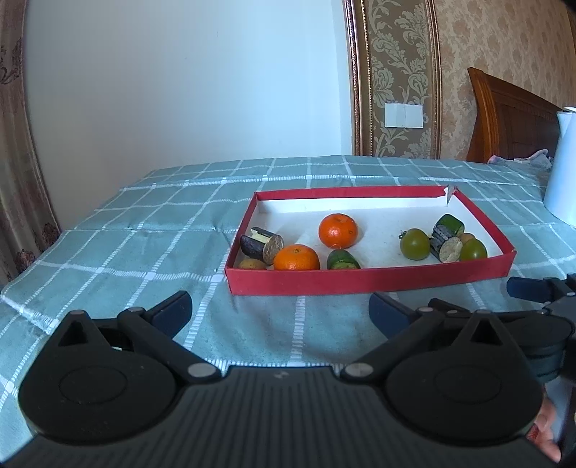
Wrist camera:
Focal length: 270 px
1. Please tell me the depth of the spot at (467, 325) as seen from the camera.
72 mm.
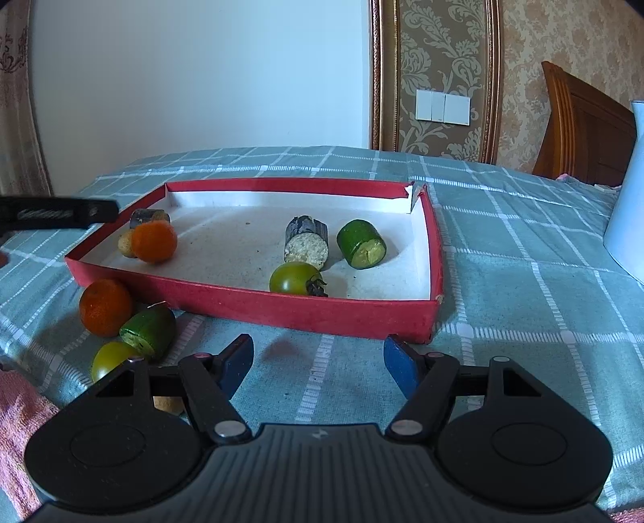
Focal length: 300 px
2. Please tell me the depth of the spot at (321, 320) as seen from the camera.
171 mm.
